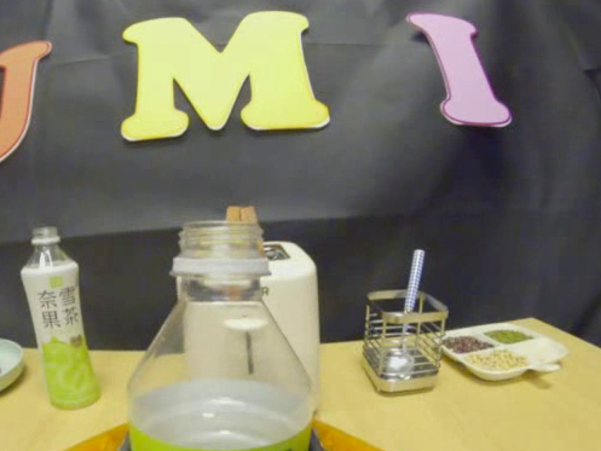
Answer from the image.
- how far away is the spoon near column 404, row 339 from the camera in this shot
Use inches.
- approx. 15.3 in
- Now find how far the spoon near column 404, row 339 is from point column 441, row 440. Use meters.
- approx. 0.138 m
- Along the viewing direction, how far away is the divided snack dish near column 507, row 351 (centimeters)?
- approx. 42.7 cm
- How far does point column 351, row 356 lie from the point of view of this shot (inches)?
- approx. 19.6 in
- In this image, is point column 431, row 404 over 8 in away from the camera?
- yes
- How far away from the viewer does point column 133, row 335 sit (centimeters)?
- approx. 54.8 cm
